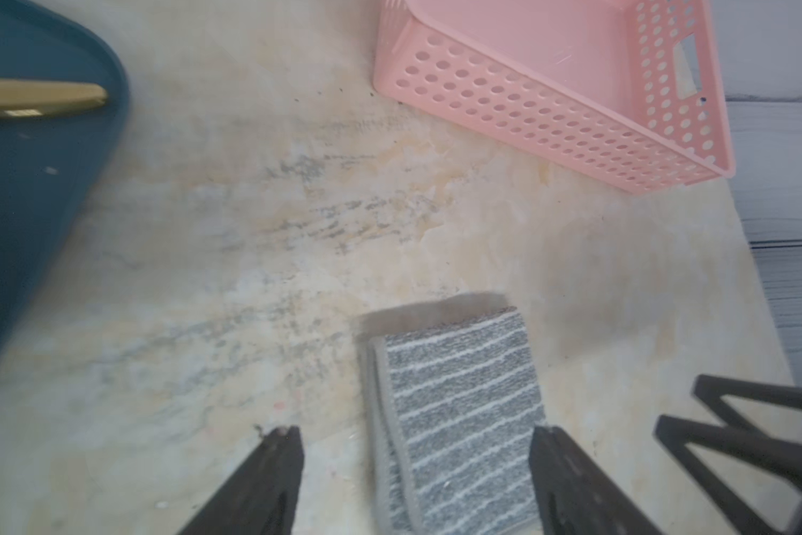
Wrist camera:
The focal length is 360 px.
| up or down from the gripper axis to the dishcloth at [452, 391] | down |
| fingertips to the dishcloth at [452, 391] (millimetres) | 144 |
